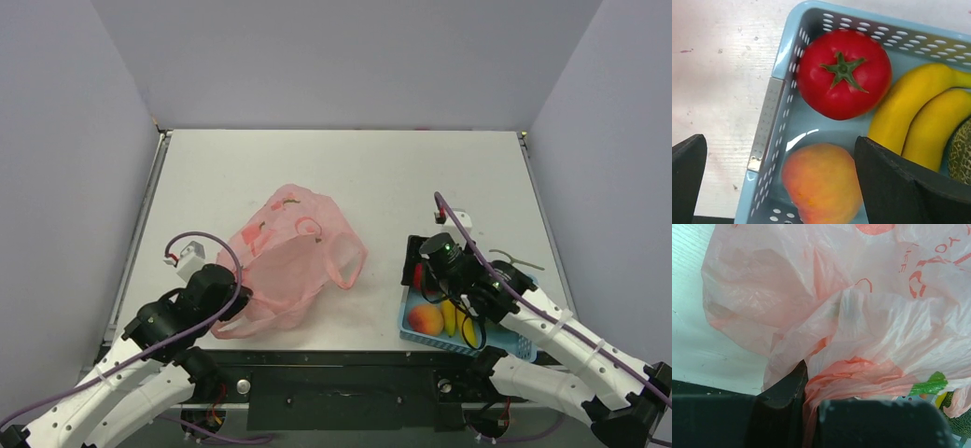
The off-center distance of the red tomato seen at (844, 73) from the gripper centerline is 0.05m right.
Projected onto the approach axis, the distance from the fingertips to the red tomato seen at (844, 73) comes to 0.08m.
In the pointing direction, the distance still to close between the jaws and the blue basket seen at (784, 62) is 0.09m.
